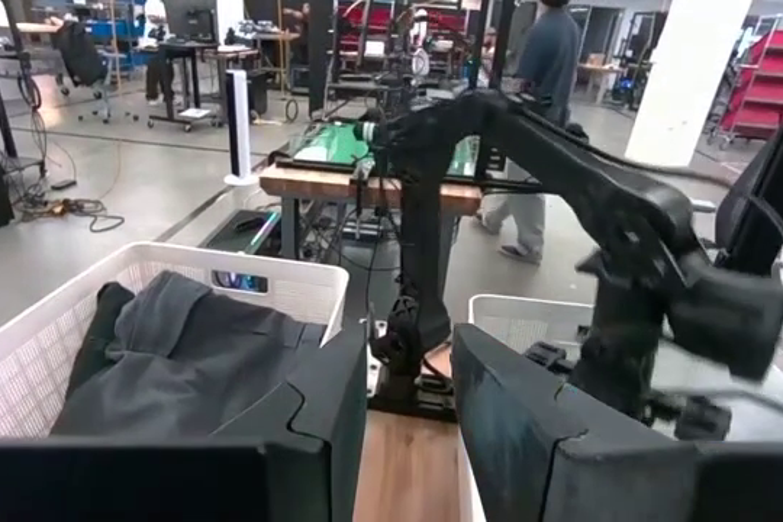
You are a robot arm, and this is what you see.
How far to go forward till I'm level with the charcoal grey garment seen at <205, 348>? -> approximately 34.3 centimeters
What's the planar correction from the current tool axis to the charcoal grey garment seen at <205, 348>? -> left: 18.9 centimeters / down: 20.0 centimeters
